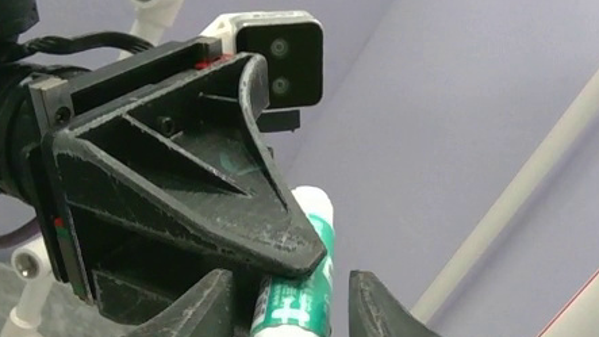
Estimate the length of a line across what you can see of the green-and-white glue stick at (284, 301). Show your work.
True size ≈ 1.7 cm
Edge pixels: (258, 300), (328, 303)
Size in the image = √((328 − 258)² + (303 − 300)²) = 70 px
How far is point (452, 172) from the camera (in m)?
0.74
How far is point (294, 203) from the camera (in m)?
0.17
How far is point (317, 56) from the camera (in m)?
0.27
